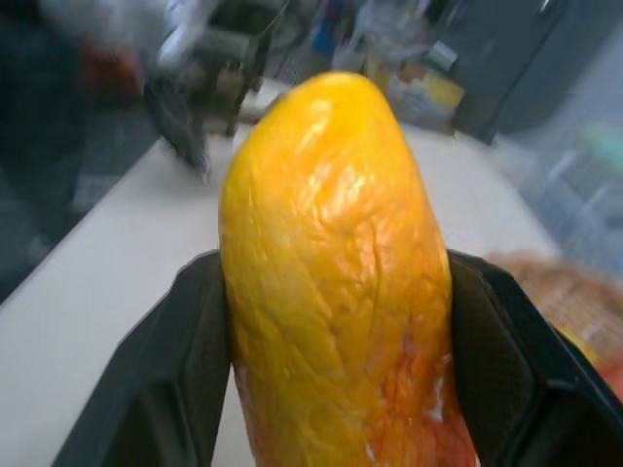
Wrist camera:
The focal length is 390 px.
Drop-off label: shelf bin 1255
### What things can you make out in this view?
A yellow-orange fruit that looks like a mango, dark gripper fingers, a blurry brown item at the right, and blurry clutter in the background.

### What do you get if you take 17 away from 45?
28

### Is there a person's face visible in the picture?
No, no face can be seen.

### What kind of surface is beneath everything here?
A white tabletop

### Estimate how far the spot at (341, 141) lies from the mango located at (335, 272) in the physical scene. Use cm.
about 2.5 cm

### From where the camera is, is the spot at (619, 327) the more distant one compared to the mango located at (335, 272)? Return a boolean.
true

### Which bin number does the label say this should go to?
Bin 1255

